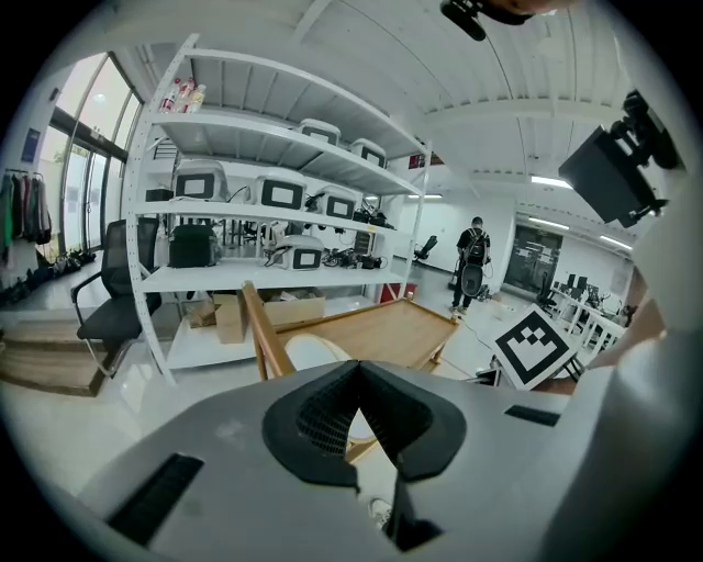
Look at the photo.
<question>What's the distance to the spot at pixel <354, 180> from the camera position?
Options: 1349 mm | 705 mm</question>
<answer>1349 mm</answer>
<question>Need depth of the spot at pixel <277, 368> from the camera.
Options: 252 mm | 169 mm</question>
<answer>169 mm</answer>
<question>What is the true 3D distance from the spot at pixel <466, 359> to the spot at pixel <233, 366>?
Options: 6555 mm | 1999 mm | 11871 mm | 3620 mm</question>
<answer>1999 mm</answer>
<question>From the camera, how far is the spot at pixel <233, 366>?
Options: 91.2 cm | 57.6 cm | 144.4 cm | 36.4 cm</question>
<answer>91.2 cm</answer>
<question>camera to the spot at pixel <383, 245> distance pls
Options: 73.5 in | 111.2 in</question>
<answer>73.5 in</answer>
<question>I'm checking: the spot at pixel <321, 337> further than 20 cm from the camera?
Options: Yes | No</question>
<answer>Yes</answer>
